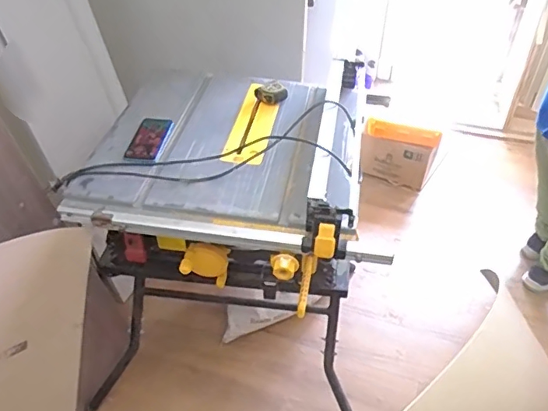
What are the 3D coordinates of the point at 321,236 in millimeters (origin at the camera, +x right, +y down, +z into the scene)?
(89, 57, 922)

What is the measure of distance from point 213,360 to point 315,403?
14.10 inches

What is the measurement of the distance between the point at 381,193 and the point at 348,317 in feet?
2.143

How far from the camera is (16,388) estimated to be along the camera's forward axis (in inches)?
38.85

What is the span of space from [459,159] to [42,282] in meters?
2.097

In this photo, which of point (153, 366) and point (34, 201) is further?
point (153, 366)

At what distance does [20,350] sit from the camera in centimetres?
96.8

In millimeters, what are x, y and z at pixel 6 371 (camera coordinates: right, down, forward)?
(-494, 308, 949)

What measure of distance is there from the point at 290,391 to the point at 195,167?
0.874 m

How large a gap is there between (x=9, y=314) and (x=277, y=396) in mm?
915

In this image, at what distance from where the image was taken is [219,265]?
1.161 metres

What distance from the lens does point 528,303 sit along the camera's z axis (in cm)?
184.3

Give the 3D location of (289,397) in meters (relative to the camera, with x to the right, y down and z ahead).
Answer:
(0.049, 0.610, 1.582)

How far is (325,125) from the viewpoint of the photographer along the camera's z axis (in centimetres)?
110.1

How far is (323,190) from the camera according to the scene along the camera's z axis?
0.948 metres

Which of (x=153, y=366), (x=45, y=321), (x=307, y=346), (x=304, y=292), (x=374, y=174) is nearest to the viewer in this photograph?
(x=45, y=321)

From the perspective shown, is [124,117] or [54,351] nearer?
[54,351]

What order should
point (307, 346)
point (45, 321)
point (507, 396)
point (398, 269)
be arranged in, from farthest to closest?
point (398, 269) > point (307, 346) > point (45, 321) > point (507, 396)

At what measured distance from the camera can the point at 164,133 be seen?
1.168m

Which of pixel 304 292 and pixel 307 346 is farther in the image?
pixel 307 346

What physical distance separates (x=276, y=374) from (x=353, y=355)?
29.8 centimetres

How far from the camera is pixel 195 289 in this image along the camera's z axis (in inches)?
61.28

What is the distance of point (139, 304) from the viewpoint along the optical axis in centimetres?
154.4
